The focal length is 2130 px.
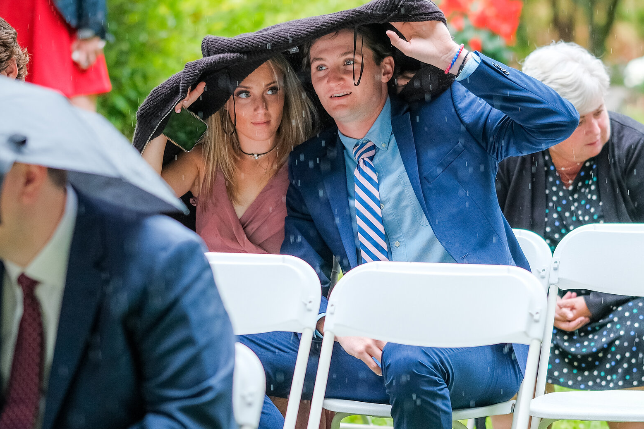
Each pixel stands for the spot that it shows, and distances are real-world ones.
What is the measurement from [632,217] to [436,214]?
5.96 feet

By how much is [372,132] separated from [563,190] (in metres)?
1.71

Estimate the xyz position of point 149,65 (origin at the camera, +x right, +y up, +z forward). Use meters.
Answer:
(-1.29, 1.12, 15.97)

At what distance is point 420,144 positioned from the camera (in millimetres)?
7495

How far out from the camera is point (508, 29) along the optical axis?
15.0 meters

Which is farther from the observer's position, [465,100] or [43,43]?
[43,43]

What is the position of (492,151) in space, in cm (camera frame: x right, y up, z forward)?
(60, 22, 751)

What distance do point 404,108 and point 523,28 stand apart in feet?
115

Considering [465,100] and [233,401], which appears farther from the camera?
[465,100]

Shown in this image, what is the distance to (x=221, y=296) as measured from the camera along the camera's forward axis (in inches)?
168

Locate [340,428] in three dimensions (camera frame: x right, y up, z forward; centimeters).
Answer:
(8, -87, 867)

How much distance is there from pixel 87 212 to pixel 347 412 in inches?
99.3

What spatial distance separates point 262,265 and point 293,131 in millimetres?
1296

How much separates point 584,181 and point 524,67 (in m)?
0.54

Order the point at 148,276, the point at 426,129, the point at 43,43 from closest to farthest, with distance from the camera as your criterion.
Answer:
the point at 148,276
the point at 426,129
the point at 43,43

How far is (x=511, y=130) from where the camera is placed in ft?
24.3

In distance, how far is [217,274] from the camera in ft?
22.3

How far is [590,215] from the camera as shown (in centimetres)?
882

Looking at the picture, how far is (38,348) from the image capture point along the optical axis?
165 inches

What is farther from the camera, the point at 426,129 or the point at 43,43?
the point at 43,43

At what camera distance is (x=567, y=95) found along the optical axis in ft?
27.3

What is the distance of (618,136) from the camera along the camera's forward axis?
875 cm

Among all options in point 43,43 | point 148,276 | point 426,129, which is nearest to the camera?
point 148,276
